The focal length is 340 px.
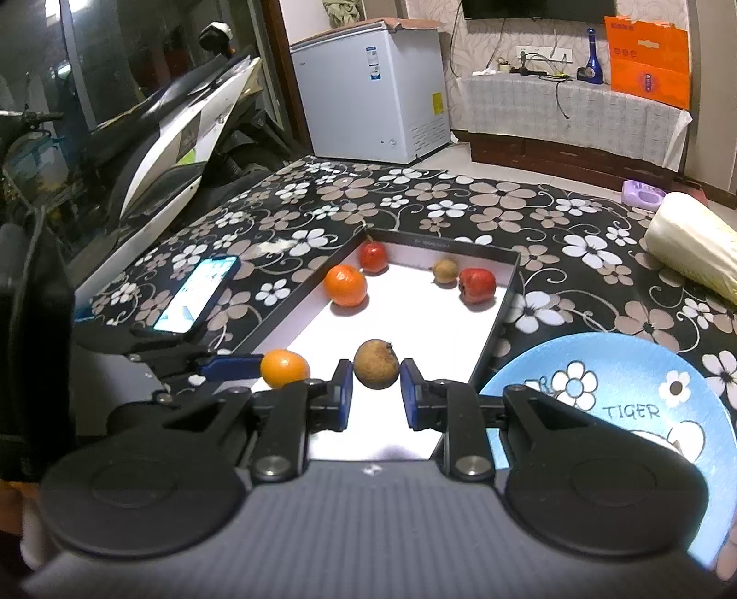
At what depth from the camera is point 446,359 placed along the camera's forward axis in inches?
10.44

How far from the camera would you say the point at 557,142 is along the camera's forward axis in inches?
56.22

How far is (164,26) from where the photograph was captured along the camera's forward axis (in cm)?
155.5

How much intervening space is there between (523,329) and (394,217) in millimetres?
261

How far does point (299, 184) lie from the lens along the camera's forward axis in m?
0.66

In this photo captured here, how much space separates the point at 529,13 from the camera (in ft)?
4.36

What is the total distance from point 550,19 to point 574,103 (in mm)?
625

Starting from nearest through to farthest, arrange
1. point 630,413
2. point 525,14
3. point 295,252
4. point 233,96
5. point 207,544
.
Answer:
point 207,544
point 630,413
point 295,252
point 233,96
point 525,14

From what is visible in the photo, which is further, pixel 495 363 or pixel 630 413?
pixel 495 363

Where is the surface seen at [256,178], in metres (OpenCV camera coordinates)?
(-0.470, -0.423, 1.273)

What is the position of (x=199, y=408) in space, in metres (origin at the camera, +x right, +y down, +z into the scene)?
(-0.045, 0.032, 0.076)

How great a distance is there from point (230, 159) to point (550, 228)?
1203mm

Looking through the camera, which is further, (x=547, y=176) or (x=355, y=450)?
(x=547, y=176)

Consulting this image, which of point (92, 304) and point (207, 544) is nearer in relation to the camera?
point (207, 544)

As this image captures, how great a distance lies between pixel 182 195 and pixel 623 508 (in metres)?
1.23

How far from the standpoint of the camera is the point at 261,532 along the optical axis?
3.8 centimetres

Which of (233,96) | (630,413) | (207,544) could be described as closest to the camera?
(207,544)

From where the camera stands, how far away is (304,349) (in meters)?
0.30

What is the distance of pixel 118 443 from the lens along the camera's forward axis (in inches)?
1.97

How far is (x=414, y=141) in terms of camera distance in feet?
6.16

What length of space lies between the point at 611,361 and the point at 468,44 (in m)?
2.23

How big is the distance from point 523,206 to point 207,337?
0.44 meters

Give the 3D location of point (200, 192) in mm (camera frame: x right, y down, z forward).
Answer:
(-625, -328, 1095)
